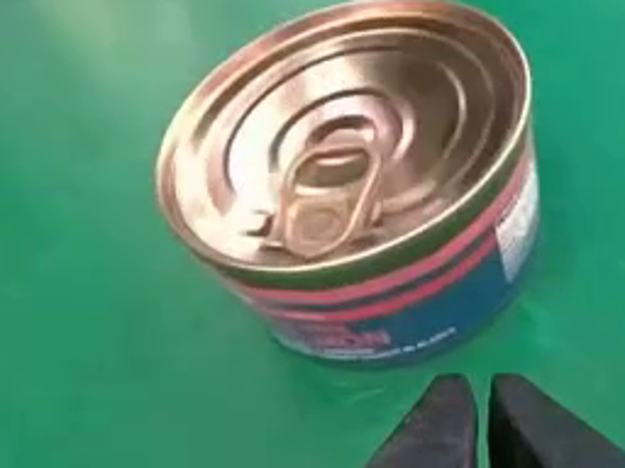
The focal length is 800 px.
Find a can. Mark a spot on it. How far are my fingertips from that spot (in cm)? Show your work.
Where the fingertips would meet: pixel (493, 415), depth ≈ 10.9 cm
Can: pixel (355, 176), depth ≈ 16.5 cm
Ahead = object depth − fingertip depth = 16.5 − 10.9 = 5.6 cm
Right of the fingertips ≈ -2.3 cm
Down from the fingertips ≈ -4.0 cm
Total distance = √(ahead² + right² + down²) = √(5.6² + (-2.3)² + (-4.0)²) = 7.3 cm
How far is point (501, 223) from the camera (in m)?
0.165
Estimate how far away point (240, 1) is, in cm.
30.7
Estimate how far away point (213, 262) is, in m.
0.158
